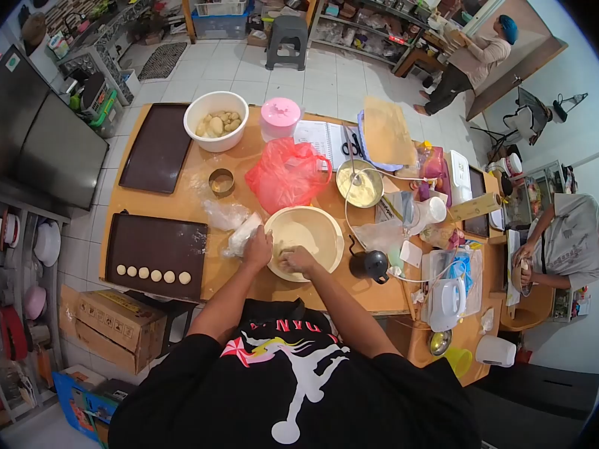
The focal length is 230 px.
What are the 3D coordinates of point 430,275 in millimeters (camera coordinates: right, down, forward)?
(479, 180, 730)

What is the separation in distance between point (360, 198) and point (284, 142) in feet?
1.02

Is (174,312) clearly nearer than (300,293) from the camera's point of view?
No

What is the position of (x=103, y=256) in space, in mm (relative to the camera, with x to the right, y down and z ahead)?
(-680, 106, 578)

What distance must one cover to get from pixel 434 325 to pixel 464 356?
23.5cm

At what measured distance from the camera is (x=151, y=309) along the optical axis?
79.2 cm

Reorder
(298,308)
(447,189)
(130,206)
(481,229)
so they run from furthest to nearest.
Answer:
1. (481,229)
2. (447,189)
3. (130,206)
4. (298,308)

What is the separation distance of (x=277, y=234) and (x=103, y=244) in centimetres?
62.9

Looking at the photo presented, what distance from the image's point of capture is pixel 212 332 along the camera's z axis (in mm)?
340

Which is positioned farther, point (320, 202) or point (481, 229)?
point (481, 229)

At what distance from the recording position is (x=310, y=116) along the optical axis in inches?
32.85

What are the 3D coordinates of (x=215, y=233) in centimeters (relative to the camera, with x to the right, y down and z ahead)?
(-26.1, 2.8, 68.7)

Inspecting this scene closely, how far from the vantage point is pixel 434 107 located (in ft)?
6.38

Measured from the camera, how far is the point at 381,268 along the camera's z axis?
2.096 ft

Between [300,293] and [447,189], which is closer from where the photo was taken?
[300,293]

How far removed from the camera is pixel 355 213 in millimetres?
761

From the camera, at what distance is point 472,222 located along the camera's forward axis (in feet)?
3.10

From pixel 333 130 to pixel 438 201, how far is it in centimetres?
46.9

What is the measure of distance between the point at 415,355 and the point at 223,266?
784 mm

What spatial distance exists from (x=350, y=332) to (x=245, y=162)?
60.9 cm

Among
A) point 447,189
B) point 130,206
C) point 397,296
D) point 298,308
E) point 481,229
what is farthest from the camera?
point 481,229

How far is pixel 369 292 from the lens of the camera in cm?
74.4

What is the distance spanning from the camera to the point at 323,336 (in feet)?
1.18
